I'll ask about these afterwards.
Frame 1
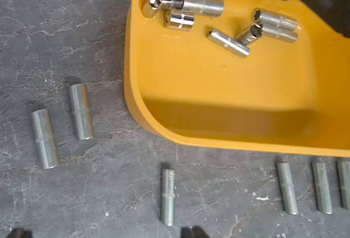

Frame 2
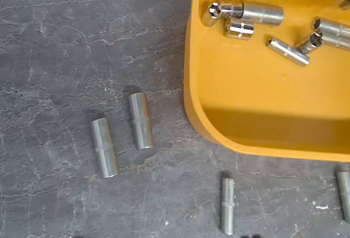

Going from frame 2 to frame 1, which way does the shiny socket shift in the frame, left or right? Left
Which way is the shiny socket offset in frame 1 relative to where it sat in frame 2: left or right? Left
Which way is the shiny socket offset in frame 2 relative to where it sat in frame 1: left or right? Right
